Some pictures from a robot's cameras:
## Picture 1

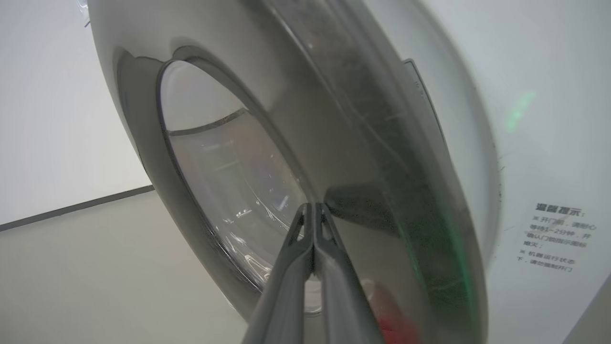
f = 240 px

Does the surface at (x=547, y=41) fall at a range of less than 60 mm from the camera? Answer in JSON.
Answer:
{"value": false}
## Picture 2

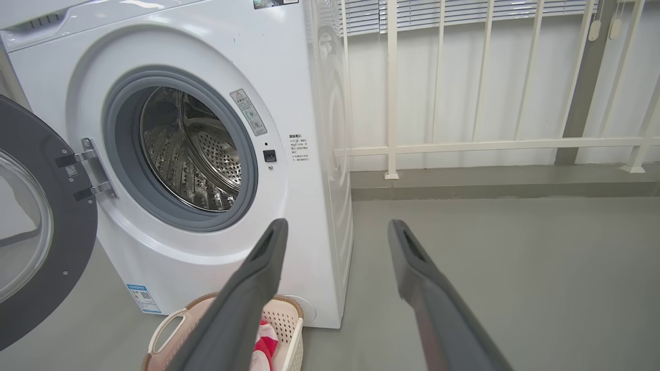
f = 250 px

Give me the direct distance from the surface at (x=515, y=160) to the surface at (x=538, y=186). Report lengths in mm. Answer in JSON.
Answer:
{"value_mm": 302}
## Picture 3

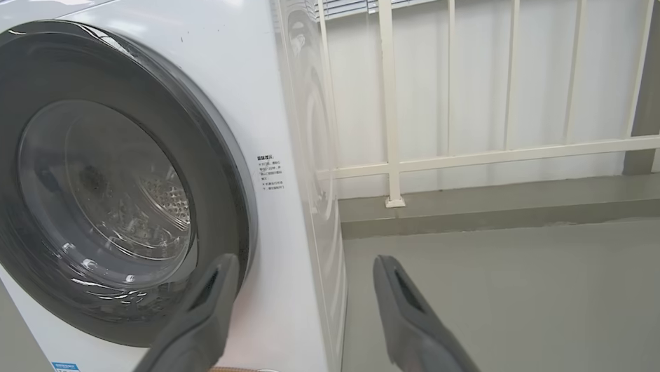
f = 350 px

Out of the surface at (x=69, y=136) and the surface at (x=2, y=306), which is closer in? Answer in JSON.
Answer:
{"value": "surface at (x=69, y=136)"}
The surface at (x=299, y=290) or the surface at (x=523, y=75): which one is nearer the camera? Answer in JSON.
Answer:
{"value": "surface at (x=299, y=290)"}
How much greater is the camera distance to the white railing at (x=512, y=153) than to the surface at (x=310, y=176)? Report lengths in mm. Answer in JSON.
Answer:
{"value_mm": 874}
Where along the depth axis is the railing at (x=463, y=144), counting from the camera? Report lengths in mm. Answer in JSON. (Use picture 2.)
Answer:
{"value_mm": 1321}
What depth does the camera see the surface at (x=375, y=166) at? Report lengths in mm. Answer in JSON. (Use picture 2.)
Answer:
{"value_mm": 1535}
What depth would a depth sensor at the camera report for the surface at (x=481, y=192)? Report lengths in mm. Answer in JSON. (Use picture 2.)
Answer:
{"value_mm": 1258}
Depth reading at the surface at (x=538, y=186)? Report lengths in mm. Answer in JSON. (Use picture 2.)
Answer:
{"value_mm": 1195}
